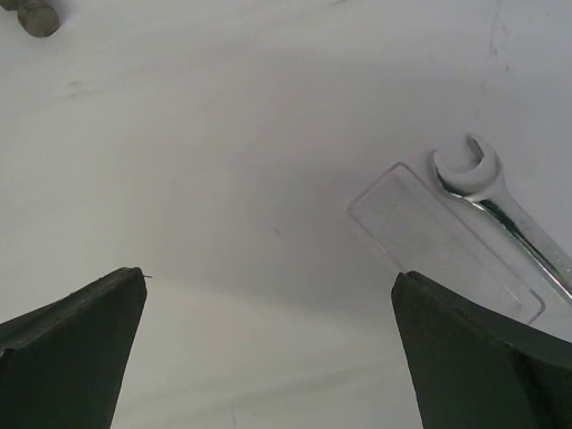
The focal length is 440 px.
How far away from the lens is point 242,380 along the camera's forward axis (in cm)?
20.7

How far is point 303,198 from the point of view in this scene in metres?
0.227

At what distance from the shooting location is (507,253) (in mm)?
217

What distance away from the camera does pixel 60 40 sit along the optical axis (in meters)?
0.253

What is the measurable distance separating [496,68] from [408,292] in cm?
16.3

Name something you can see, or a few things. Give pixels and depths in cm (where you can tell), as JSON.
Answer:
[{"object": "wrench", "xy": [525, 229], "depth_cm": 21.8}, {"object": "clear flat cover", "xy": [442, 248]}]

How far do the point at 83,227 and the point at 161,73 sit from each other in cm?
9.5

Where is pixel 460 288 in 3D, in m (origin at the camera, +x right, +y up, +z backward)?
(0.085, -0.036, -0.214)

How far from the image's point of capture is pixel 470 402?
93 millimetres

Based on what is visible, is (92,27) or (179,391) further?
(92,27)

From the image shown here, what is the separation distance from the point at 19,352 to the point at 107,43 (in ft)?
0.728

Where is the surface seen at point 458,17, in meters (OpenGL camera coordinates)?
(0.096, 0.110, -0.248)

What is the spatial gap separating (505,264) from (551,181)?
0.050 m

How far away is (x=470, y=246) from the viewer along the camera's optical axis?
0.218 metres

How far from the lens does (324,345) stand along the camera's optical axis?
8.27 inches

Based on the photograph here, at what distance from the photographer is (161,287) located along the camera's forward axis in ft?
0.718

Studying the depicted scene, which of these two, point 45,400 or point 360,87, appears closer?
point 45,400
